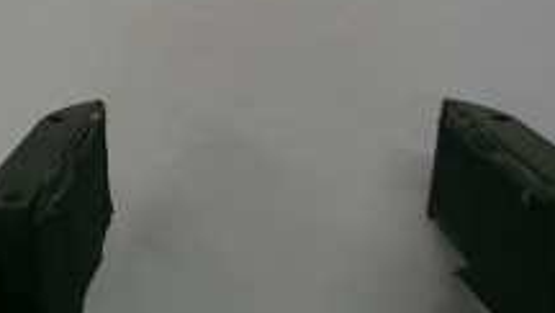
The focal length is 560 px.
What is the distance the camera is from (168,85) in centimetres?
12.6

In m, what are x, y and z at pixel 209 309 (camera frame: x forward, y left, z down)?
(0.109, 0.013, 0.029)

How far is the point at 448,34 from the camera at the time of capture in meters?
0.129

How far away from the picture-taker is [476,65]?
126mm

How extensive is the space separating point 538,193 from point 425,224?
1.72 inches

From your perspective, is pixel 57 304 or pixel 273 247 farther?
pixel 273 247

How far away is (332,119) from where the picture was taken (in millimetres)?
122

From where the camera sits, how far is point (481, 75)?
12.6 centimetres

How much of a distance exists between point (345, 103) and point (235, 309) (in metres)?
0.049

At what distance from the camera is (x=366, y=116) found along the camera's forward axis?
12.2 centimetres

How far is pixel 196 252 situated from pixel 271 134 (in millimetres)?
29

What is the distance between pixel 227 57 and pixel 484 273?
0.236ft

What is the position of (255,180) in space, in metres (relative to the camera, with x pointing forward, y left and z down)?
(0.118, 0.005, 0.005)

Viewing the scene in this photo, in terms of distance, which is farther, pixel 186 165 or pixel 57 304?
pixel 186 165

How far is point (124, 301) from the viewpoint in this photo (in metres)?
0.109

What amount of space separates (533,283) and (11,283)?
0.208 feet

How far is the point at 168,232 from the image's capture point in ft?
0.373

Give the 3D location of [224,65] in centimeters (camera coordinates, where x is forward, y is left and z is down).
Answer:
(12.8, 1.2, -2.1)

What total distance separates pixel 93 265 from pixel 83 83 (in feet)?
0.186

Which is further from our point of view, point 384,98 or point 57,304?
point 384,98

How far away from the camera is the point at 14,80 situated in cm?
12.7
